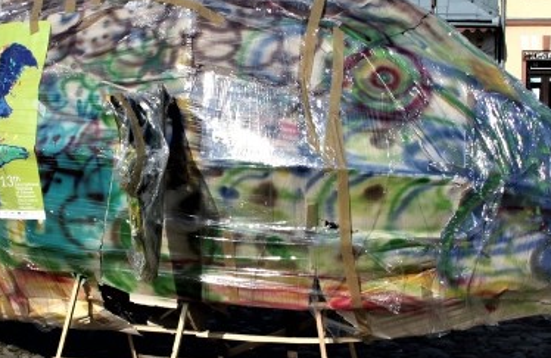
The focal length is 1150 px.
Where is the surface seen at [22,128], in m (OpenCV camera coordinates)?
(-1.46, -0.29, 6.52)

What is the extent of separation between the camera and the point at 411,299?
6.33 m

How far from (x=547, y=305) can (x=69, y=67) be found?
3.03 meters

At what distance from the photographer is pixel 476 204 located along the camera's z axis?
6.22 meters

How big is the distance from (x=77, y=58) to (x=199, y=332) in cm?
177

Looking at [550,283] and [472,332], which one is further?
[472,332]

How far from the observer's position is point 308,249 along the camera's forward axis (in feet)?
20.5

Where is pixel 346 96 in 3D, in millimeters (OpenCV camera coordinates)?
(384, -446, 6240)

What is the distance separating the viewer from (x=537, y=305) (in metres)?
6.49

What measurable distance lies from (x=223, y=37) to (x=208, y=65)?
0.21 meters

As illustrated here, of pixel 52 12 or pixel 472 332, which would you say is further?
pixel 472 332

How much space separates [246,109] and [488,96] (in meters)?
1.36

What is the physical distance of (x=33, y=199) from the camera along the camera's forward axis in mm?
6556

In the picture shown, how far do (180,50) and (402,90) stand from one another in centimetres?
127

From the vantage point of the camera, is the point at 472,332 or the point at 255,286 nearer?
the point at 255,286

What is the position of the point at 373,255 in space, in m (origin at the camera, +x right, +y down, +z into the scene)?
(0.53, 0.41, 6.25)

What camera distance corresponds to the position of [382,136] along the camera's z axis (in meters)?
6.20

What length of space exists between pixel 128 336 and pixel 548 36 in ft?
97.0

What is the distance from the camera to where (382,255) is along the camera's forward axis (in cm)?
625

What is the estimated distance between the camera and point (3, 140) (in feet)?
21.6

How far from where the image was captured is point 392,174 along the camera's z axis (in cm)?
615
